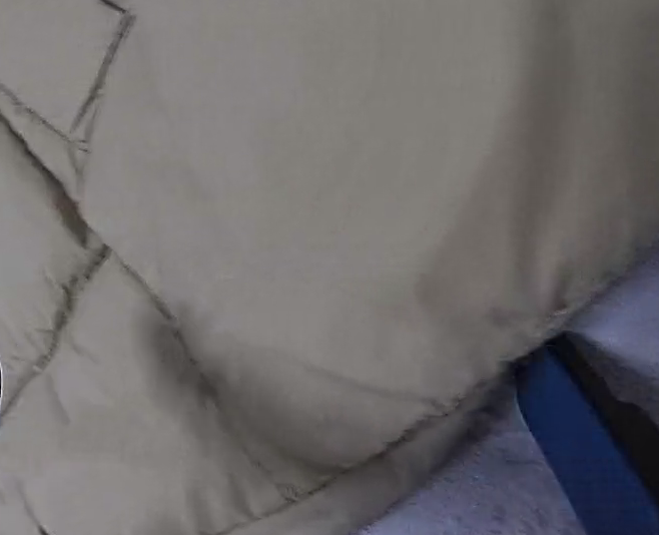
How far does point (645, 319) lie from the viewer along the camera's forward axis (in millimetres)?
97

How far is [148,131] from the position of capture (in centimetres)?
11.9

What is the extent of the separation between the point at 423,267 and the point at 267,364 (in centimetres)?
3.9

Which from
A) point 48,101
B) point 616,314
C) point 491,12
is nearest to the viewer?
point 491,12

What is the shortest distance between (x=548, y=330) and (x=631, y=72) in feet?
0.14

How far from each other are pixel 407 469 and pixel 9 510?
14.9cm

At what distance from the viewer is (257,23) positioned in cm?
9.8

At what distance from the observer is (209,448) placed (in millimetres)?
127

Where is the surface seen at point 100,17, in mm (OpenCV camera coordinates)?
(-49, -53, 118)

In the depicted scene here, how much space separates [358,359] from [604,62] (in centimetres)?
6.2

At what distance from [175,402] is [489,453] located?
67mm

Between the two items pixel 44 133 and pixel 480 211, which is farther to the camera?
pixel 44 133

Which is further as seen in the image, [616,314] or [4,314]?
[4,314]

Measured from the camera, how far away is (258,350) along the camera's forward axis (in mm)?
117

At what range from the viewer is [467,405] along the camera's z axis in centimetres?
11.3

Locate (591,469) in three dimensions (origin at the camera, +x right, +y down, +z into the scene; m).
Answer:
(0.041, 0.032, 0.086)

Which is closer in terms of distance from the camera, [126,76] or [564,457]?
[564,457]

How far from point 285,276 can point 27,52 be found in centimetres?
8.7

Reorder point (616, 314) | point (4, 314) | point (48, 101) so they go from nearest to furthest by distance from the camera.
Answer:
point (616, 314) → point (48, 101) → point (4, 314)

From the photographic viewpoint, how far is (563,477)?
0.10m

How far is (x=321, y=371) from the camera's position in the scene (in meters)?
0.11

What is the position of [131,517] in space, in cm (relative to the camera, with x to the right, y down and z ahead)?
(-4.8, 6.6, 14.4)

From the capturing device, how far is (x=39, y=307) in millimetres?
152
